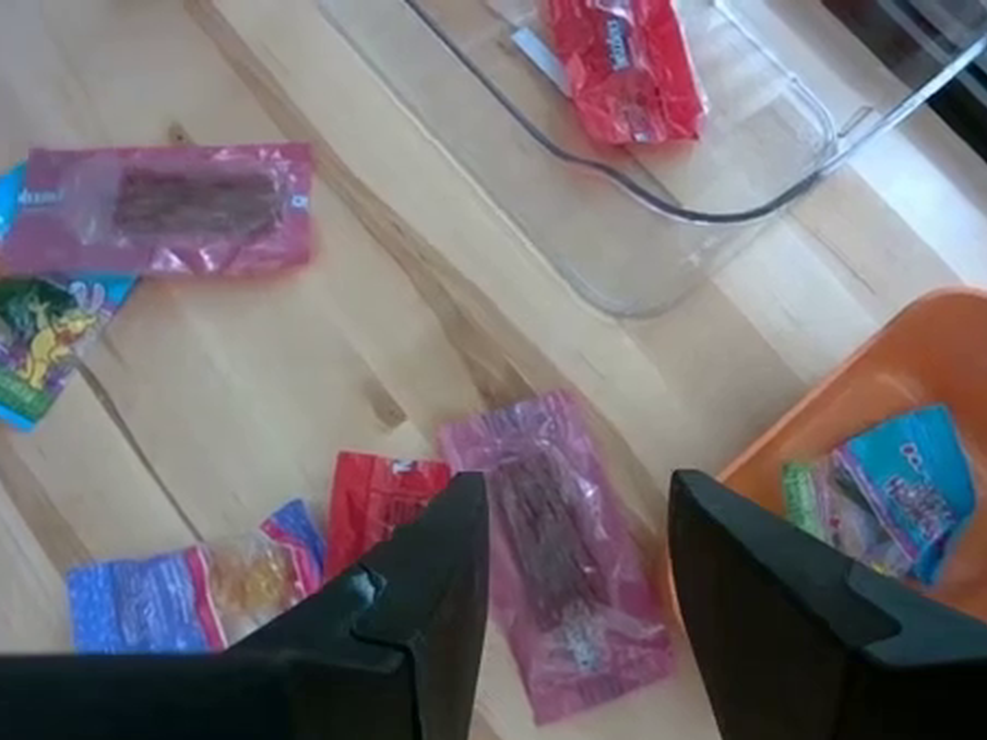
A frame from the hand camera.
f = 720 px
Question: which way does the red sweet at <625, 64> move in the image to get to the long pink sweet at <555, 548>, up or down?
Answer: down

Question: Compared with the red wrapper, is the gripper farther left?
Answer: no

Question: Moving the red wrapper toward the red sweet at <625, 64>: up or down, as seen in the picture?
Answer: up

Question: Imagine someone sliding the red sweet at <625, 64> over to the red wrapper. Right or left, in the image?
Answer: left

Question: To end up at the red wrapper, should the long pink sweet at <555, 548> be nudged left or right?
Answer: left

